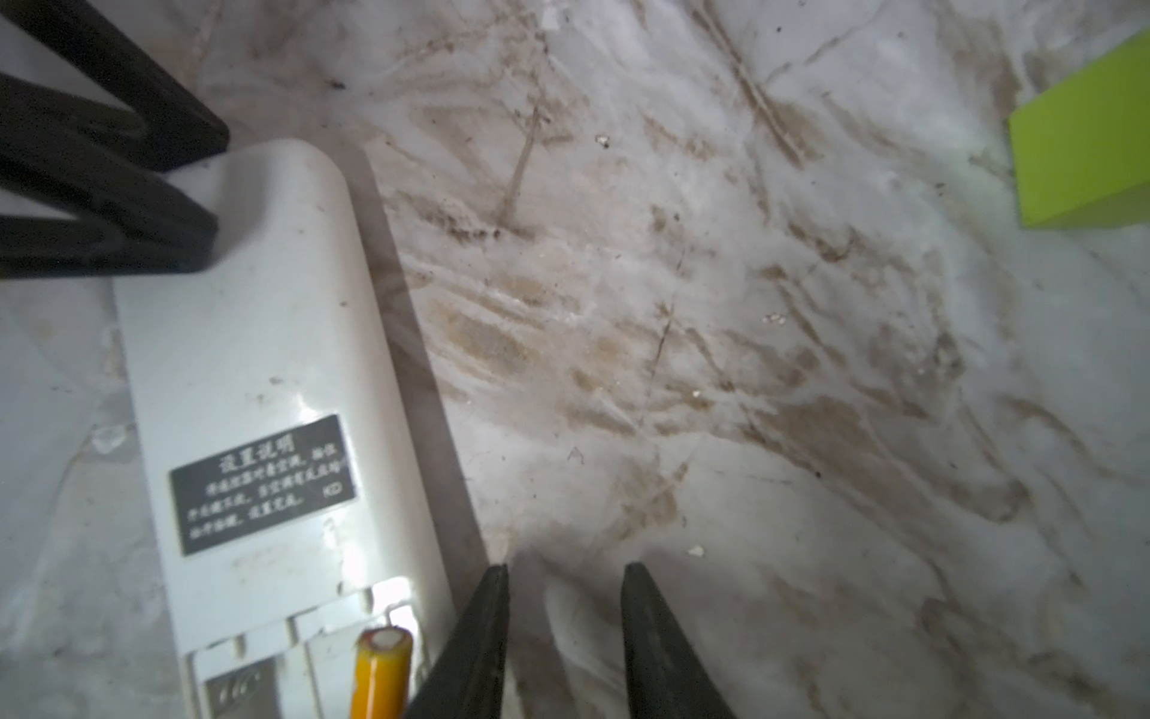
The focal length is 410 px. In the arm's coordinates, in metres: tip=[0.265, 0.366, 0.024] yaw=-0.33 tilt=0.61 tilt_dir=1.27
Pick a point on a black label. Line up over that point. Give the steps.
Black label: pixel (273, 480)
Where the gripper would land: (561, 577)
Gap right in the picture ≈ -0.060 m
Gap up in the picture ≈ 0.024 m
Picture right, in the arm's axes = (cos(yaw), sin(yaw)) = (cos(-0.33), sin(-0.33)) = (0.946, -0.324)
Picture up, in the arm's axes = (-sin(yaw), cos(yaw)) = (0.324, 0.946)
Move = gap right · picture right + gap up · picture up = -0.060 · (0.946, -0.324) + 0.024 · (0.324, 0.946) = (-0.049, 0.042) m
Goal = tip + move = (0.265, 0.366) + (-0.049, 0.042) = (0.216, 0.408) m
Distance to move = √((-0.049)² + 0.042²) = 0.065 m
Lined up already (within 0.02 m)? 0.065 ≥ 0.02, so no
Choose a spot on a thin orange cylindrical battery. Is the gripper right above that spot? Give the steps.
Thin orange cylindrical battery: pixel (389, 650)
Where the gripper would land: (561, 577)
Gap right in the picture ≈ -0.031 m
Gap up in the picture ≈ -0.003 m
Picture right, in the arm's axes = (cos(yaw), sin(yaw)) = (cos(-0.33), sin(-0.33)) = (0.946, -0.324)
Picture up, in the arm's axes = (-sin(yaw), cos(yaw)) = (0.324, 0.946)
Move = gap right · picture right + gap up · picture up = -0.031 · (0.946, -0.324) + (-0.003) · (0.324, 0.946) = (-0.030, 0.007) m
Goal = tip + move = (0.265, 0.366) + (-0.030, 0.007) = (0.235, 0.373) m
Distance to move = √((-0.030)² + 0.007²) = 0.031 m
Lined up (within 0.02 m)? 0.031 ≥ 0.02, so no
